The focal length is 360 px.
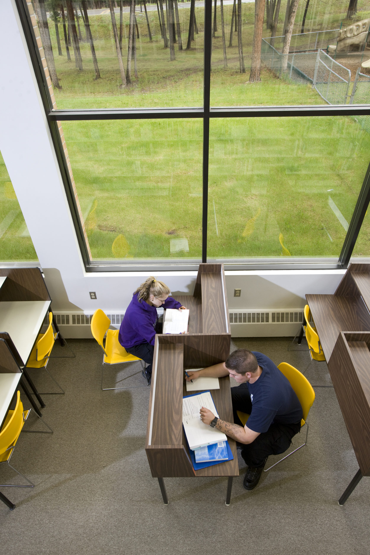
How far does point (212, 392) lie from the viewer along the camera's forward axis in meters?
2.82

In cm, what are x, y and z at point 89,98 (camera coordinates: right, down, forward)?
(-84, -157, 313)

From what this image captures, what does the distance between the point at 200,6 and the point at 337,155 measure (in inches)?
69.6

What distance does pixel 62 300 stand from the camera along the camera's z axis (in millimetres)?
4164

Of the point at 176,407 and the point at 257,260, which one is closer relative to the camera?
the point at 176,407

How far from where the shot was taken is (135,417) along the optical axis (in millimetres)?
3553

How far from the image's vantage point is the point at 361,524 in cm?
279

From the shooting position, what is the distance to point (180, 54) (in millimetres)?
2965

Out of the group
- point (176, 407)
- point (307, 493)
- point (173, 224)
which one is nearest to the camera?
point (176, 407)

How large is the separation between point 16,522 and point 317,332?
3.05 meters

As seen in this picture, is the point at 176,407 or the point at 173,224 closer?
the point at 176,407

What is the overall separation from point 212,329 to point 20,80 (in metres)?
2.62

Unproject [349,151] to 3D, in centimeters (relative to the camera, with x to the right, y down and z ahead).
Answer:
(157, -120, 341)

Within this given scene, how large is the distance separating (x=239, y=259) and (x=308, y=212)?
2.87 feet

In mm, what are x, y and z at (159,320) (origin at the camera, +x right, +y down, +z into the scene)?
(-286, 472, 3951)

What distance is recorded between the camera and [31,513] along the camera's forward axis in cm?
291

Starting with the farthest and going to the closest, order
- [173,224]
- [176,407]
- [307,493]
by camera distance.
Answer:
1. [173,224]
2. [307,493]
3. [176,407]

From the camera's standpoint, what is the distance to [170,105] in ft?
10.4

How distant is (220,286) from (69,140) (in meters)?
2.03

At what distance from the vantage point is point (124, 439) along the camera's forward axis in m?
3.38

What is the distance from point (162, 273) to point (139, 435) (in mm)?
1667

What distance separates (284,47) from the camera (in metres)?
2.95

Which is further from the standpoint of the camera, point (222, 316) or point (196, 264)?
point (196, 264)
